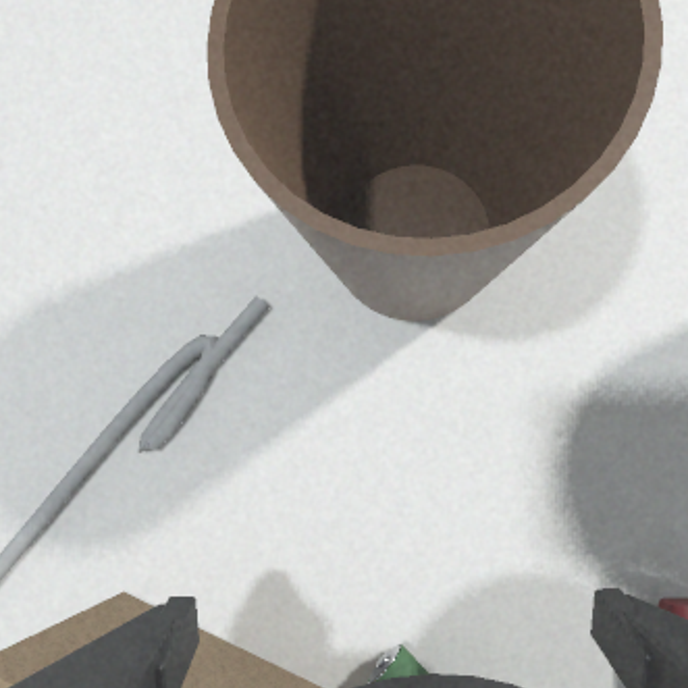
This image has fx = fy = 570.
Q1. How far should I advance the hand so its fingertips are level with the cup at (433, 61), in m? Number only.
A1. 0.04

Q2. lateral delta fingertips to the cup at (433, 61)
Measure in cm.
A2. 1 to the right

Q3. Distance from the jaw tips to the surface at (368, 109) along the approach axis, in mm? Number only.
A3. 55

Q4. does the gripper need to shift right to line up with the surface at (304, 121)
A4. Nope.

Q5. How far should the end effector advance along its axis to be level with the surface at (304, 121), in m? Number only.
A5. 0.04

